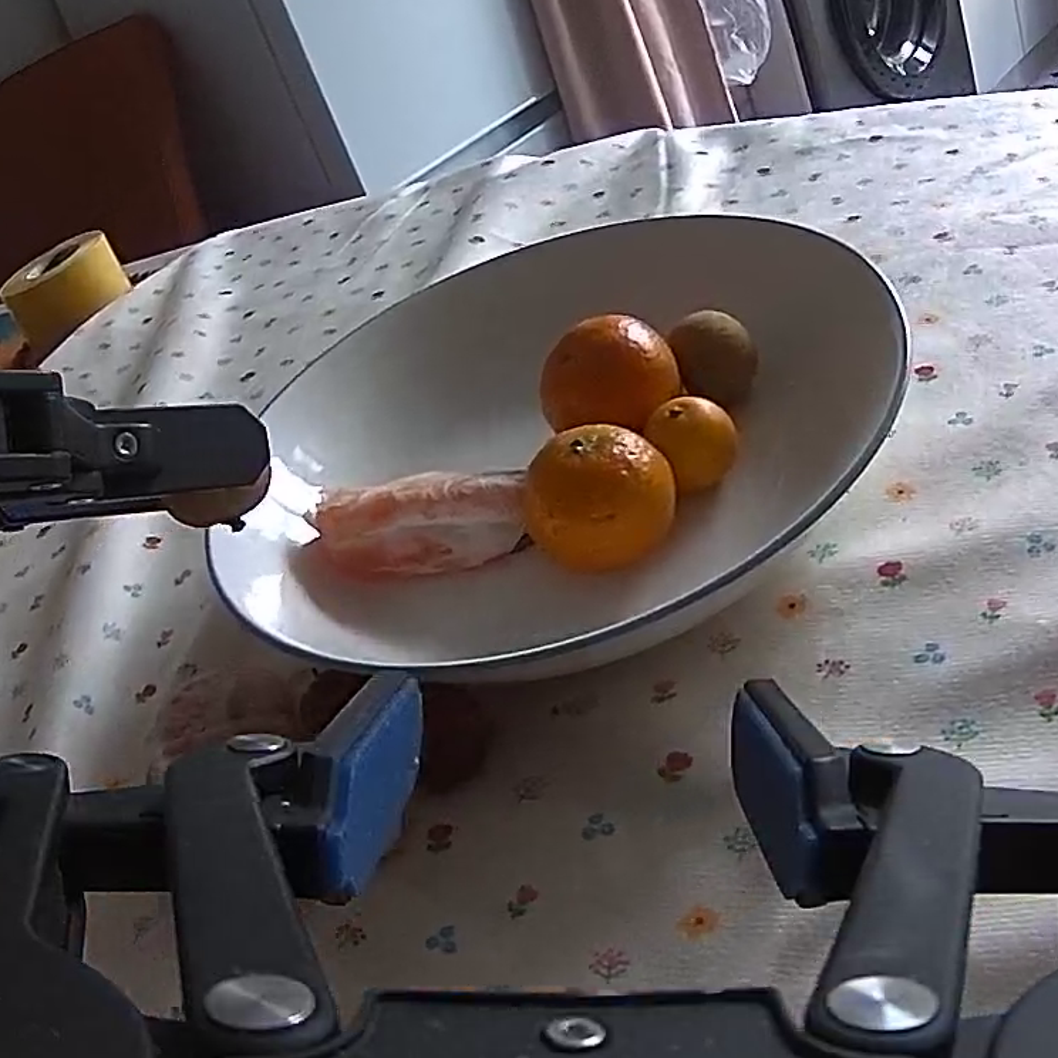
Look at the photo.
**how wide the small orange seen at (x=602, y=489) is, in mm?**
38

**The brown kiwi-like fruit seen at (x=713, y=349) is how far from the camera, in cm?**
30.9

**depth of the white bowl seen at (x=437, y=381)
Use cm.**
36.6

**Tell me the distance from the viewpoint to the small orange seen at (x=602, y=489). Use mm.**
260

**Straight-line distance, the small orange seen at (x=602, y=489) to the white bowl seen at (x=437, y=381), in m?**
0.124

